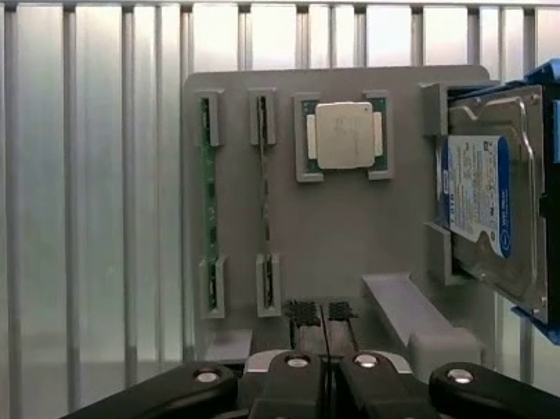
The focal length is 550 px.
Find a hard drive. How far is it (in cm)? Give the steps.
Location: (521, 147)
Edges: (514, 303), (522, 82)
Size in the image = sqrt((522 - 514)**2 + (303 - 82)**2) = 221 px
Physical size ~ 10.3 cm
Distance from the camera = focal length * physical size / size in the image = 550 * 10.3 / 221 = 25.6 cm
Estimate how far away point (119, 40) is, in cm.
37.2
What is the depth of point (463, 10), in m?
0.380
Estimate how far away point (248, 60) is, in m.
0.377
